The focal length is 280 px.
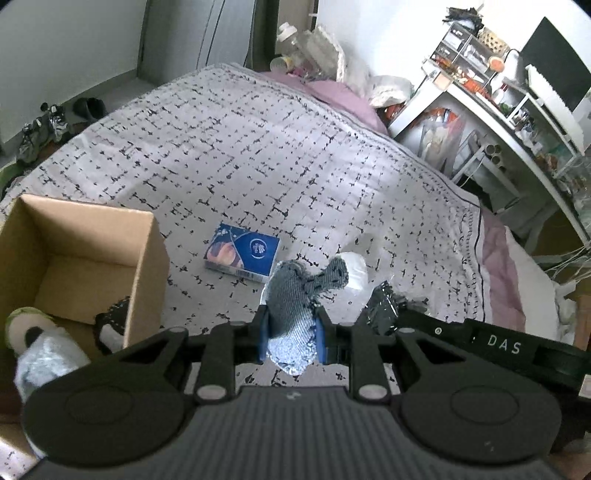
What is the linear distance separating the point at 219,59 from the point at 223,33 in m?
0.140

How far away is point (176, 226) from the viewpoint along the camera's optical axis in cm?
30.0

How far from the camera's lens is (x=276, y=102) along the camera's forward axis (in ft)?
1.701

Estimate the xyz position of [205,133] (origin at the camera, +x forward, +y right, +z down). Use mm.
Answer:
(410, -142, -186)

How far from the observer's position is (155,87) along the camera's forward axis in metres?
1.223

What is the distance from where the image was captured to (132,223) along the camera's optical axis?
19.4cm

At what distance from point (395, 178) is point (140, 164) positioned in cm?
45.2

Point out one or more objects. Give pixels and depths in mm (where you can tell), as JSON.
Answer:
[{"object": "blue carton", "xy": [242, 254], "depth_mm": 279}, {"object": "cluttered white desk", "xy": [498, 110]}, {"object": "blue-grey knitted cloth", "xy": [299, 295], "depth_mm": 132}, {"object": "open cardboard box", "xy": [140, 254]}, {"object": "green-and-white plush", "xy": [33, 332]}, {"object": "patterned bedspread", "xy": [258, 147], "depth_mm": 431}]

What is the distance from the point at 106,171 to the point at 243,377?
1.033 ft

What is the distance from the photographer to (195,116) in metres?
0.425

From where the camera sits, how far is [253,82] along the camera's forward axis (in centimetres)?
54.9

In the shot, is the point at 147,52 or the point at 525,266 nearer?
the point at 525,266

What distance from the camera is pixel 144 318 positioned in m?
0.172

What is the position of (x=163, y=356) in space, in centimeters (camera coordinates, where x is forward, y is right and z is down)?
(7.2, -3.9, 3.3)

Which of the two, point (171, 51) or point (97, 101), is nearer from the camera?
point (97, 101)

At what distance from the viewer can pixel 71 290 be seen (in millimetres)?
209

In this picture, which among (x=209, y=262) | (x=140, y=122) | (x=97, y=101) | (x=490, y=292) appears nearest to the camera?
(x=209, y=262)

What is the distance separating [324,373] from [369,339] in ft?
0.623
